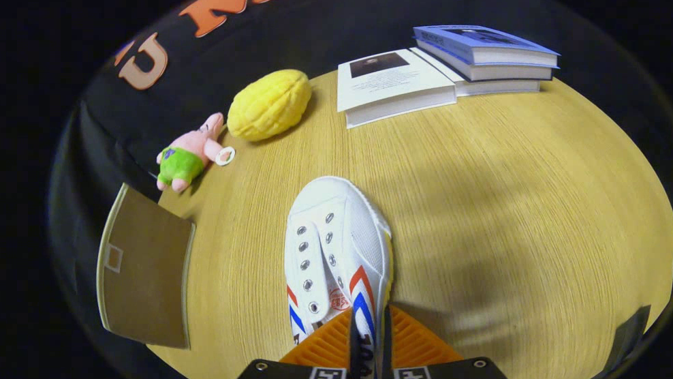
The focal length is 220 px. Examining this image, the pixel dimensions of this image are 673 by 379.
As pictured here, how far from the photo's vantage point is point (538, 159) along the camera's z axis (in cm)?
16.4

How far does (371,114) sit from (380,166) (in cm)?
10.3

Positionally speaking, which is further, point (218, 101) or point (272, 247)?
point (218, 101)

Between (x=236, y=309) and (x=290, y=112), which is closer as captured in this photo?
(x=236, y=309)

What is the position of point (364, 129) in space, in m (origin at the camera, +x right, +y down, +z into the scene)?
(0.037, -0.096, 0.300)

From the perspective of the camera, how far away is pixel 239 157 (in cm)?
43.1

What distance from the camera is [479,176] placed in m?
0.19

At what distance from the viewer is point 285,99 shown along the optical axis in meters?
0.34

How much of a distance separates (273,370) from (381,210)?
177 mm

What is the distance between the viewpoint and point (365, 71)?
1.201 feet

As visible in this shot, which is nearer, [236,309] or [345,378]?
[345,378]

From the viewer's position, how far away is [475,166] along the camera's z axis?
194 millimetres

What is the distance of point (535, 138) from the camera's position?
0.18 m

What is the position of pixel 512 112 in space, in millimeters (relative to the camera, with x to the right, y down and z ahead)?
(223, -130, 212)

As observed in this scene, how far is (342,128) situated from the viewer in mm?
326

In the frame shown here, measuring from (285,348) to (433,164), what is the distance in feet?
0.86

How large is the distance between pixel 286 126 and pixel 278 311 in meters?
0.32

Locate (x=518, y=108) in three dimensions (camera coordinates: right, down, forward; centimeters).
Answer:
(23.6, -14.1, 21.2)

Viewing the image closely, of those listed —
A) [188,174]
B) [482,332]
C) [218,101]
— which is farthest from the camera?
[218,101]

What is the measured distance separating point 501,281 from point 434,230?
0.252 feet

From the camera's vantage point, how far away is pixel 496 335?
0.313 feet

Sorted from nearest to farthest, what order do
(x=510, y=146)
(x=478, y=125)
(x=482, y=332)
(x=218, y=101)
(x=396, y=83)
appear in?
(x=482, y=332)
(x=510, y=146)
(x=478, y=125)
(x=396, y=83)
(x=218, y=101)

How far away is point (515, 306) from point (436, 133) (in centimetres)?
22.7
